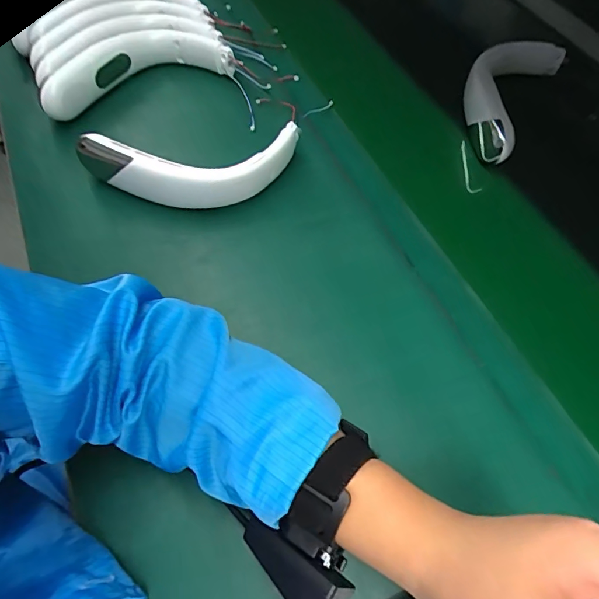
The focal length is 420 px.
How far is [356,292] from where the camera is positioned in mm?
418

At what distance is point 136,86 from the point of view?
23.00 inches

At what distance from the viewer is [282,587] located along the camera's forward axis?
24.9cm

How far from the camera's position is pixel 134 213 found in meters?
0.476

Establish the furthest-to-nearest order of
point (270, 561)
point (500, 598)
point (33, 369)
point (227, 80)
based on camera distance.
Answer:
point (227, 80) > point (270, 561) > point (33, 369) > point (500, 598)

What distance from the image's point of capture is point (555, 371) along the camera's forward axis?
1091 mm

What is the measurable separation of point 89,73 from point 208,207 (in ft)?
0.793

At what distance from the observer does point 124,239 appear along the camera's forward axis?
0.485 metres

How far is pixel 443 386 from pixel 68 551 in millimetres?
306

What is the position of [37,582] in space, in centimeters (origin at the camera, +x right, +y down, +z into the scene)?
(-14.6, 15.7, 23.6)

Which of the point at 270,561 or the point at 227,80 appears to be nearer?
the point at 270,561

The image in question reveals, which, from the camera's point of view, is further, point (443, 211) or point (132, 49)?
point (443, 211)

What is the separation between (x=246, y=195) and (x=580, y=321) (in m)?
0.975

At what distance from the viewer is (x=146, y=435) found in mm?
291

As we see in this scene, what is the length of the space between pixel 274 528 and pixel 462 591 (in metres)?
0.121

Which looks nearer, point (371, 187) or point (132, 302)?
point (132, 302)

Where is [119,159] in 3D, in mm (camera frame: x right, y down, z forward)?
(-187, -146, 442)

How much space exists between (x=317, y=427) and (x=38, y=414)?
157 mm

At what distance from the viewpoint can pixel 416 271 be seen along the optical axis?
1.400 feet

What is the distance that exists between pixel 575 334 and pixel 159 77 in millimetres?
1081

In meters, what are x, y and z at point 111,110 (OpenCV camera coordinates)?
(-0.255, -0.256, 0.575)

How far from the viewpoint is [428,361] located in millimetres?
389

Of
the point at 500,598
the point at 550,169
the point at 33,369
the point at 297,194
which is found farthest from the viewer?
the point at 550,169
